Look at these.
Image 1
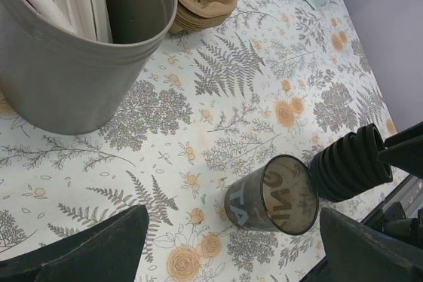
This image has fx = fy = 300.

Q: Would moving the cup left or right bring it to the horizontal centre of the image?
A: Left.
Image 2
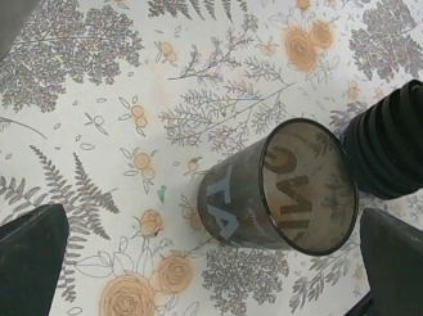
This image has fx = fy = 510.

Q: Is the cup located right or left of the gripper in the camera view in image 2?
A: Right.
